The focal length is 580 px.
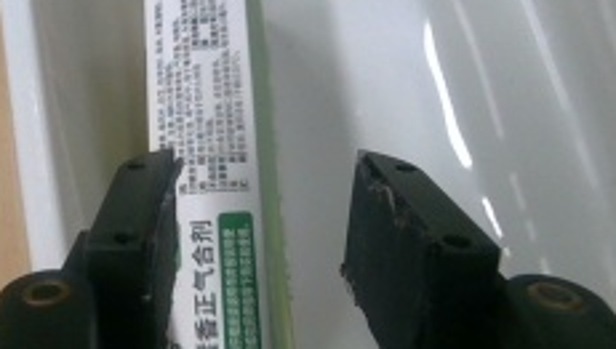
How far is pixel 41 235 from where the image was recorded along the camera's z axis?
3.80 inches

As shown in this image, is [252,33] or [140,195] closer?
[140,195]

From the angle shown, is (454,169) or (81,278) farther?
(454,169)

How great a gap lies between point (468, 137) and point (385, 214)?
157 millimetres

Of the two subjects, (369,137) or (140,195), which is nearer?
(140,195)

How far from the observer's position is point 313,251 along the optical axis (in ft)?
0.761

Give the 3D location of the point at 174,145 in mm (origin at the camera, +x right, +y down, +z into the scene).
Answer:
(-32, -7, 137)

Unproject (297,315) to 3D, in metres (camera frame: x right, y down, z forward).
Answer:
(-0.005, 0.055, 0.227)

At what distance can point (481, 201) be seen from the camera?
0.237 meters

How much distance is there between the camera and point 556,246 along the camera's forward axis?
234mm

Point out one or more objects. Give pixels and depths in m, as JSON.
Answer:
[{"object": "medicine box", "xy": [209, 121], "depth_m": 0.139}]

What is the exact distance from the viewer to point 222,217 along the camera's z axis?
0.129 meters

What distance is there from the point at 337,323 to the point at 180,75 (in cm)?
12.5

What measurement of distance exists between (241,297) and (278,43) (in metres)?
0.149

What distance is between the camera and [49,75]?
0.378 feet

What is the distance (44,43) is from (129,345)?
2.89 inches

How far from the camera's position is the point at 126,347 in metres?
0.076

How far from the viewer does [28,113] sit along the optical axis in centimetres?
11.0
